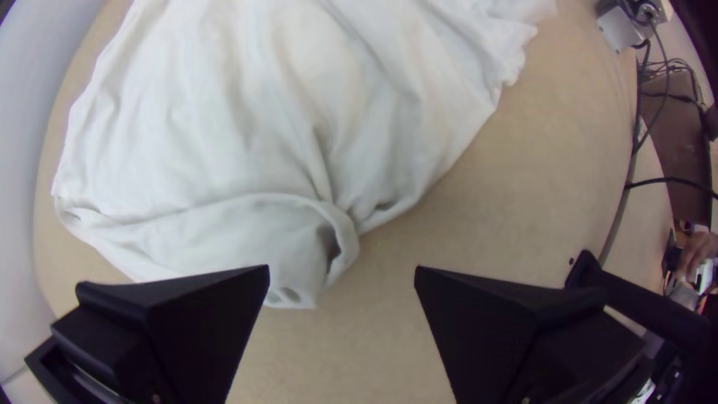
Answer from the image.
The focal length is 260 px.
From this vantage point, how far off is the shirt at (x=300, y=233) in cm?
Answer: 16.2
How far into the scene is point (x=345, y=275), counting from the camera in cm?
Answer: 17.9
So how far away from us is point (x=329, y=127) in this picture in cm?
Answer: 16.7
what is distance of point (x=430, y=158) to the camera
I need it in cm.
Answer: 15.8
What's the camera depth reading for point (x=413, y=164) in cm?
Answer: 16.1
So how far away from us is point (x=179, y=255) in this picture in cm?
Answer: 17.2
